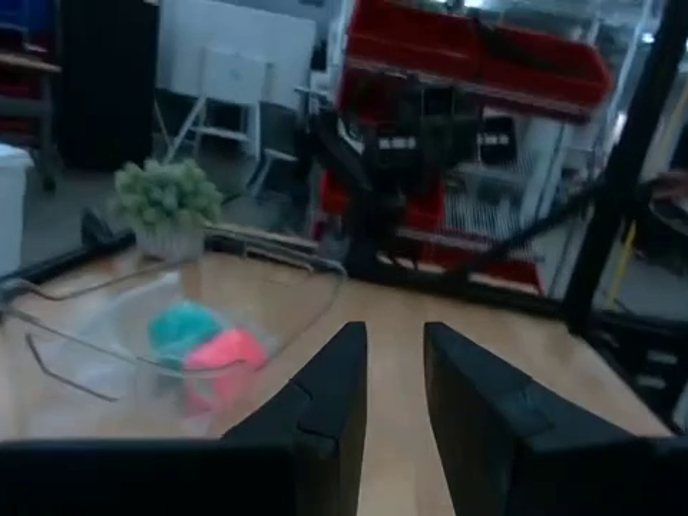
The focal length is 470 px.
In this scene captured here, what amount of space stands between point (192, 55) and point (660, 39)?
495.3 cm

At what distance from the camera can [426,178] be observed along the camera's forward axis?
618 mm

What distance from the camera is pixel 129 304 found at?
40.8 centimetres

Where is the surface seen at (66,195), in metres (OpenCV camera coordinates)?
(-2.161, -0.484, 3.634)

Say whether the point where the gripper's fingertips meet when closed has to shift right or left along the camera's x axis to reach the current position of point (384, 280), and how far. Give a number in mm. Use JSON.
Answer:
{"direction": "right", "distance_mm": 56}

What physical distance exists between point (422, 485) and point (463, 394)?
0.317 m

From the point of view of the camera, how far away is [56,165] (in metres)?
4.114

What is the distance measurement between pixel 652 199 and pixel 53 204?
370.6 cm

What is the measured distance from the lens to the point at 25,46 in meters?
3.961

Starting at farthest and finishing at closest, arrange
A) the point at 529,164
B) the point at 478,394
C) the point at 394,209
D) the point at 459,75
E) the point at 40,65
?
the point at 40,65
the point at 529,164
the point at 459,75
the point at 394,209
the point at 478,394

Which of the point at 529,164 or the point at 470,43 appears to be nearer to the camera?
the point at 470,43

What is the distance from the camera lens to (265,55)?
4.841 meters

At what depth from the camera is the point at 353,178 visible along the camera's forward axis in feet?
2.539

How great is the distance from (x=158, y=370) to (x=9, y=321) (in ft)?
0.690

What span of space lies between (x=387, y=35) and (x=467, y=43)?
1.176 feet

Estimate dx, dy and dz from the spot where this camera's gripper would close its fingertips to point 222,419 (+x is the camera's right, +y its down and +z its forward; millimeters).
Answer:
(-112, 114, 275)

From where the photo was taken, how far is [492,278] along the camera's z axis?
3.003ft

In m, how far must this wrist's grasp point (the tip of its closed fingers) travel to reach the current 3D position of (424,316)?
0.585

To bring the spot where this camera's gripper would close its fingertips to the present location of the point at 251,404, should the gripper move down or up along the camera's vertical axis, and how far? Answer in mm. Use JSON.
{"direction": "down", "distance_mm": 110}

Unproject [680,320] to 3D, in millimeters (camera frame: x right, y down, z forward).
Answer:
(599, 111, 806)

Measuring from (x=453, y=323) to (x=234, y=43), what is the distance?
490.7 centimetres

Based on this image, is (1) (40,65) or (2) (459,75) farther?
(1) (40,65)

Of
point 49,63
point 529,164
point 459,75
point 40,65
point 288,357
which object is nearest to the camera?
point 288,357

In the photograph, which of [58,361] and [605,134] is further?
[605,134]

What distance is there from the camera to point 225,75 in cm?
487.2

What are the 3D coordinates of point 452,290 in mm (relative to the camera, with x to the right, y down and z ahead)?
(181, 54, 773)

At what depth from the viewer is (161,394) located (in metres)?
0.368
